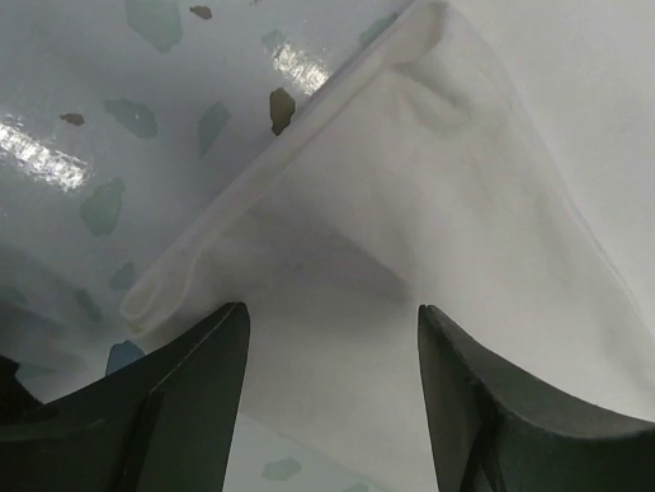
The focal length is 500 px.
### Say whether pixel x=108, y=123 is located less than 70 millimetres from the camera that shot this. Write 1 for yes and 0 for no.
0

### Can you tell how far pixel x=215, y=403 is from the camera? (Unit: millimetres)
114 millimetres.

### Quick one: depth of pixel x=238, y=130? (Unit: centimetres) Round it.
14 centimetres.

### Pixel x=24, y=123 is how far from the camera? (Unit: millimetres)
126 millimetres.

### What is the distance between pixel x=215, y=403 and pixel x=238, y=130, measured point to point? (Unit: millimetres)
71 millimetres.

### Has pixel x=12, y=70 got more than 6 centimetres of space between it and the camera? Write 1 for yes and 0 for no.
1

